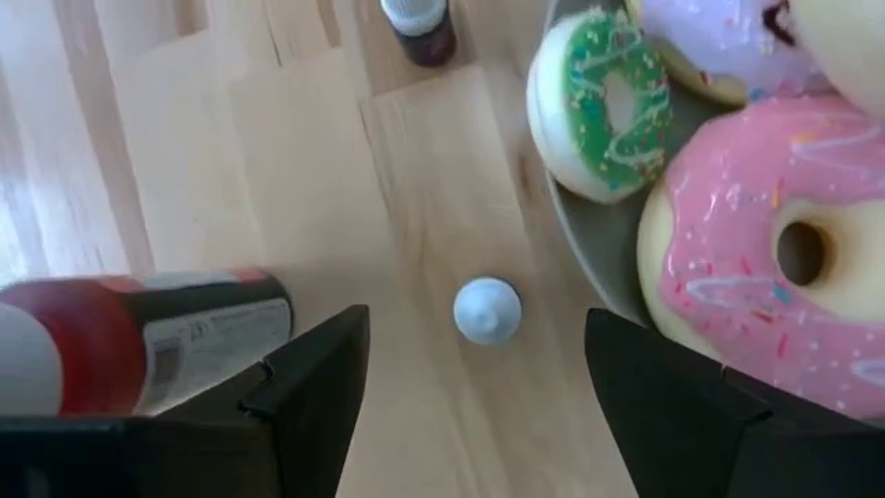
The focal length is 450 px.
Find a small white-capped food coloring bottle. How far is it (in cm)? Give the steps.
Location: (487, 310)
Opposite edges: (487, 277), (487, 343)
Size in pixels = 343 − 277 = 66 px
Physical size ≈ 1.7 cm
Distance = focal length × physical size / size in pixels = 450 × 1.7 / 66 = 11.6 cm
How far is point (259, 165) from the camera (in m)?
0.159
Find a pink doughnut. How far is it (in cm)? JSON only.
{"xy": [775, 263], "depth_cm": 10.7}
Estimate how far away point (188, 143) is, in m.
0.163
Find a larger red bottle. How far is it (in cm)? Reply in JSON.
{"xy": [138, 339], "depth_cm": 9.2}
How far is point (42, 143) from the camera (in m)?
0.171
